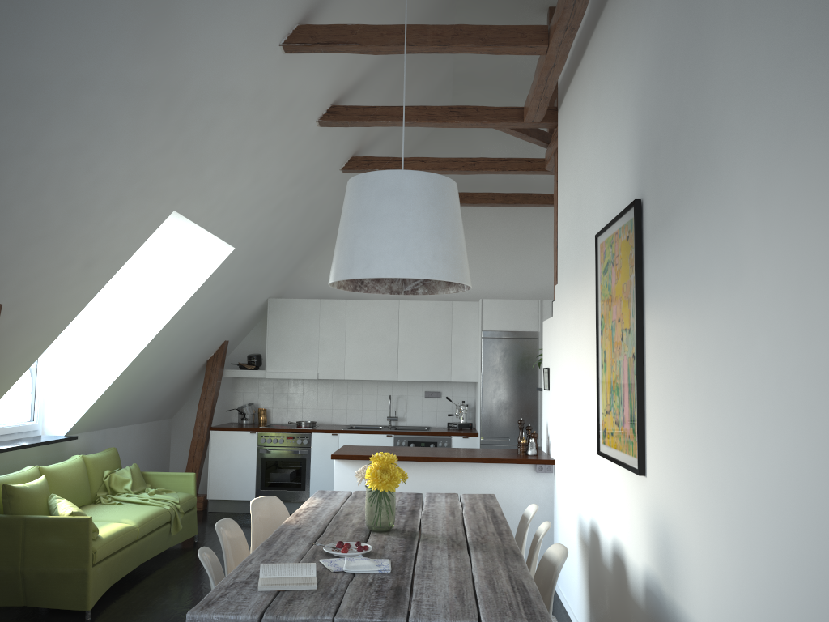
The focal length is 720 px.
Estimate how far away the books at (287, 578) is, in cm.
259.0
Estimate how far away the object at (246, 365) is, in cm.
839.4
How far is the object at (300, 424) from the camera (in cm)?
816.5
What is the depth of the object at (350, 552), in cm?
298.7
